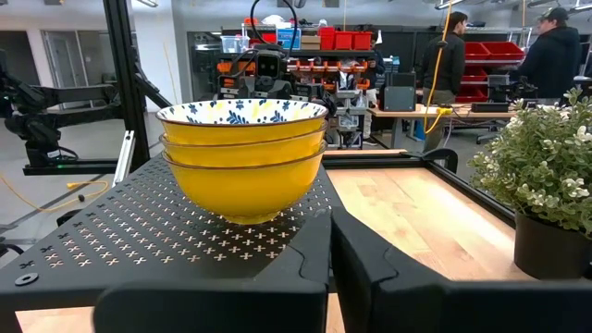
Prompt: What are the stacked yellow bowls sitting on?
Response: The yellow bowls are sitting on a black surface with a pattern of small cut-out holes.

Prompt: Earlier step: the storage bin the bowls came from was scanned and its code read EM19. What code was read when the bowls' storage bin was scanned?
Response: The storage bin's code was EM19.

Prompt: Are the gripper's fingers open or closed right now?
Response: They look closed.

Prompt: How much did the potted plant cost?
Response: Can't tell from the photo.

Prompt: Is pixel <494, 50> set back farther from the camera than the rack at <250, 248>? (yes/no)
Response: Yes.

